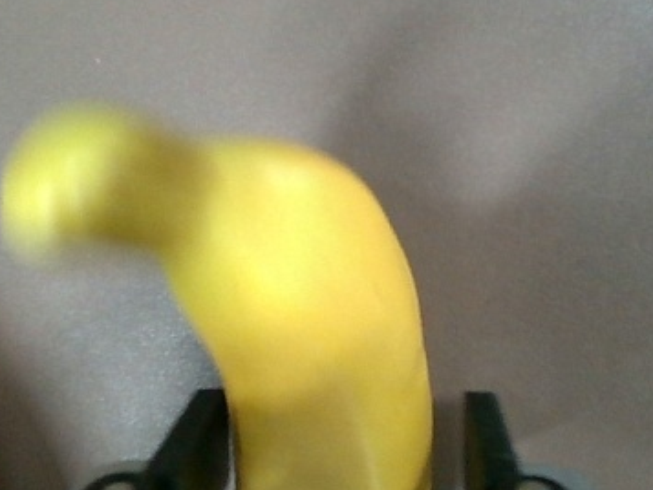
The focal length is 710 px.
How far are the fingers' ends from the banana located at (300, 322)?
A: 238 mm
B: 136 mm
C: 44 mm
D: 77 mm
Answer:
C
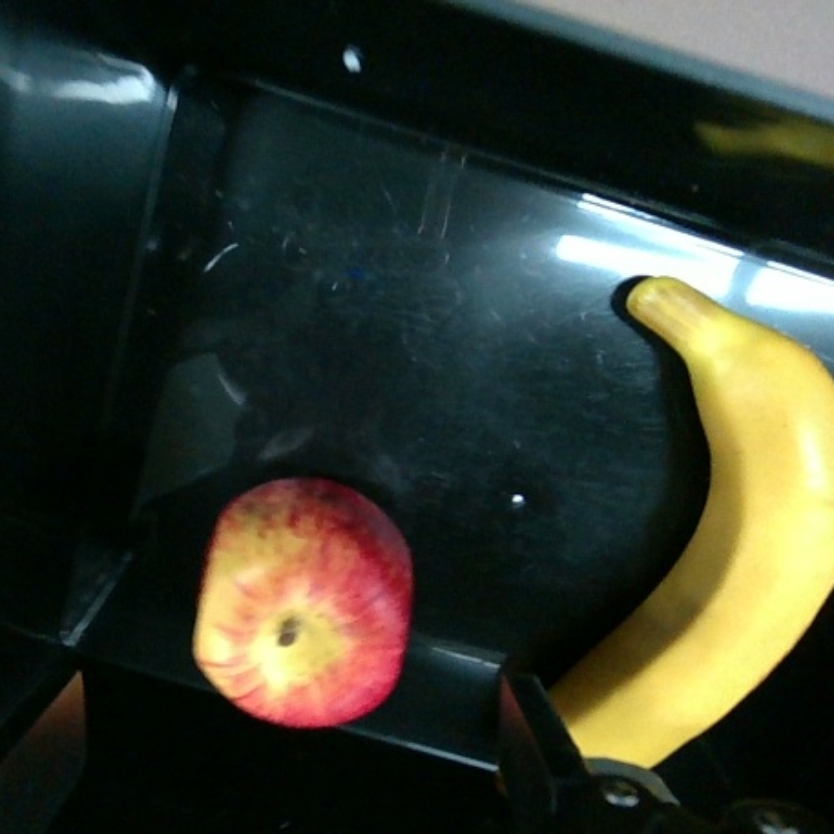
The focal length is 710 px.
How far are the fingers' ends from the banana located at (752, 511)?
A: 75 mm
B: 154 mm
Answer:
B
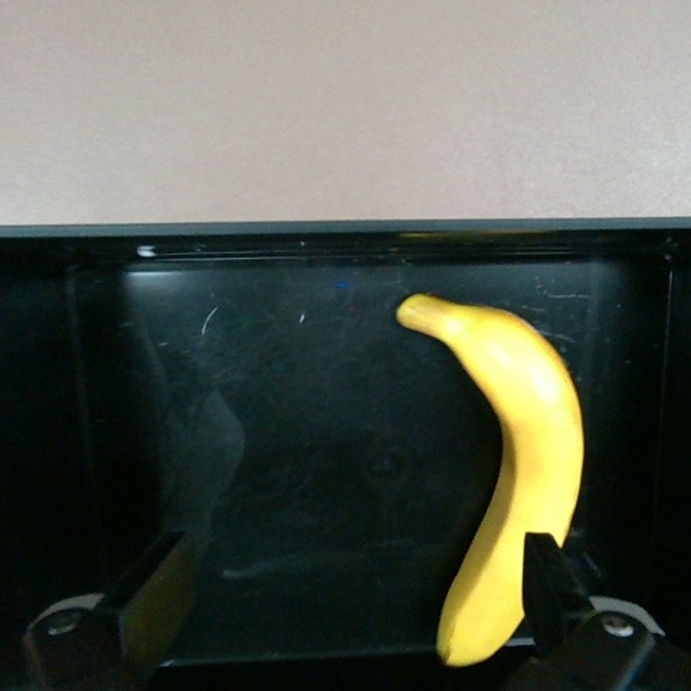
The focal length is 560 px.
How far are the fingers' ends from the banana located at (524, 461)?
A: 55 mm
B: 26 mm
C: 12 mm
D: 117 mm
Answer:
D
